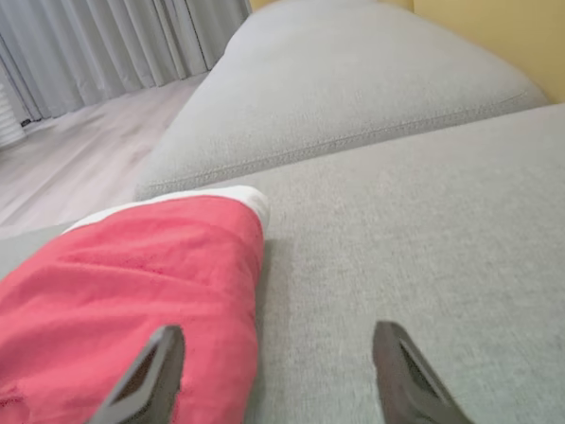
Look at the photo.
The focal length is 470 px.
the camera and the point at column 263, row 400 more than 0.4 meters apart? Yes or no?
no
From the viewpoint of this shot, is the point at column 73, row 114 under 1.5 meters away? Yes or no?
no
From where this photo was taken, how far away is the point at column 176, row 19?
Close to 3.619 meters.
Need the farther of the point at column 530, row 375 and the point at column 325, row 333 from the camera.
The point at column 325, row 333 is farther.
